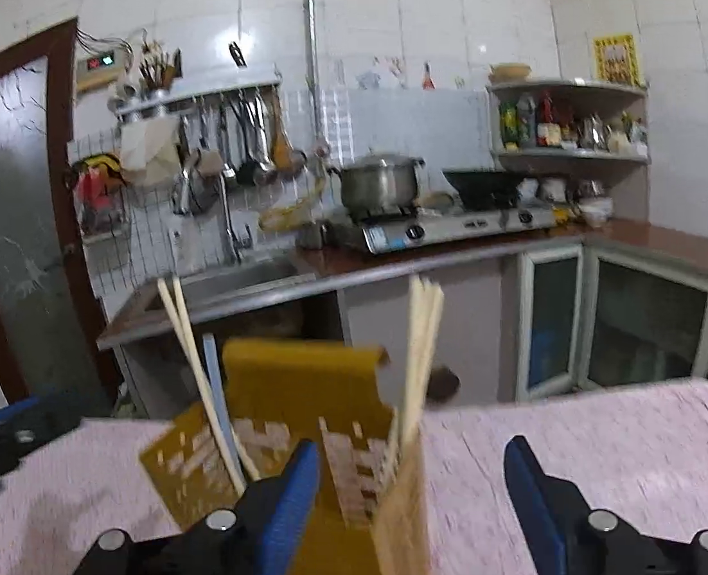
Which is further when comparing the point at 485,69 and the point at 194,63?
the point at 485,69

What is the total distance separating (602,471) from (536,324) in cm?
107.6

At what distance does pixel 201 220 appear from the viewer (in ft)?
4.422

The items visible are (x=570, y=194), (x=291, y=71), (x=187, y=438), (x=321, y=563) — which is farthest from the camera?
(x=570, y=194)

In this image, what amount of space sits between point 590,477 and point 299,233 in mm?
1327

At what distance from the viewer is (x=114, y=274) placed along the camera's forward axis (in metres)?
1.292

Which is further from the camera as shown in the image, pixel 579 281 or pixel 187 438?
pixel 579 281

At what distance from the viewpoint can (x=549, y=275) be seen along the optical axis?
122.2 centimetres

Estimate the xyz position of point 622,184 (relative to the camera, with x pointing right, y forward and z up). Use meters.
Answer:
(1.245, 1.532, 0.540)

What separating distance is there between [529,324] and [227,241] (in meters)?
1.108

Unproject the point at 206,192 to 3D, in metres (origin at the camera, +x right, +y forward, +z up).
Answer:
(-0.522, 1.303, 0.342)

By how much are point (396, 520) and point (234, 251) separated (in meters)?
1.228

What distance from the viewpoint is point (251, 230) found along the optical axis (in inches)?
54.35

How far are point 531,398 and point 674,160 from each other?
1.237 m

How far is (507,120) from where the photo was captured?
63.80 inches

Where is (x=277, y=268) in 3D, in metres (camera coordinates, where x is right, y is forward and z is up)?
(-0.231, 1.179, 0.059)

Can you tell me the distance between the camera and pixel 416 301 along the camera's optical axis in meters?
0.193

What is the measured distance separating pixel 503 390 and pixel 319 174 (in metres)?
1.046

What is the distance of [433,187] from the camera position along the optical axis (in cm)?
164.9

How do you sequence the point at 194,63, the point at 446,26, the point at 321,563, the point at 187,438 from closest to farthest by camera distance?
the point at 321,563 → the point at 187,438 → the point at 194,63 → the point at 446,26

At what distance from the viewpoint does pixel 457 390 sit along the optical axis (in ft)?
4.126

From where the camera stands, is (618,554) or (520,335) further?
(520,335)

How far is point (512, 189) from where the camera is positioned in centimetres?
129.4
